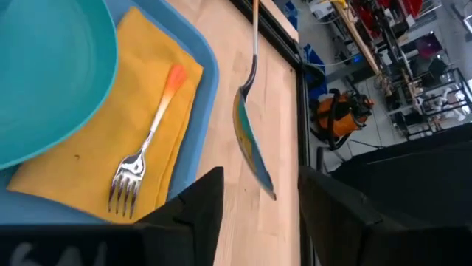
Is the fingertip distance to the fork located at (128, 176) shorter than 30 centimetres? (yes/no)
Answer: Yes.
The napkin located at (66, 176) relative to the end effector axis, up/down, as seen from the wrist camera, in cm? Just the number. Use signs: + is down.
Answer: 4.2
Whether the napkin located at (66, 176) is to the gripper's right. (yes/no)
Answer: No.
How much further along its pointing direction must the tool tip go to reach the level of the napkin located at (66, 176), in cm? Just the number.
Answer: 6.9
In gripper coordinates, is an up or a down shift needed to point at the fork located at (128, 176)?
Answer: down
